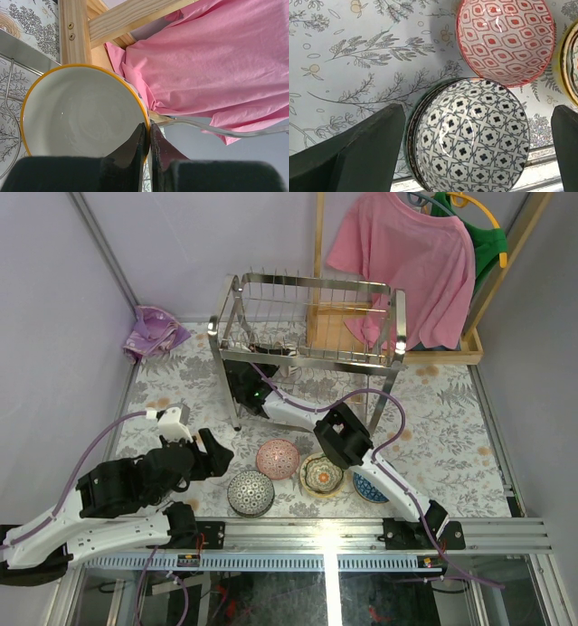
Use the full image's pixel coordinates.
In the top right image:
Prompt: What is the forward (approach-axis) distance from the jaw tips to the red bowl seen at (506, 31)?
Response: 8.2 inches

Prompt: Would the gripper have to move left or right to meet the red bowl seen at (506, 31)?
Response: right

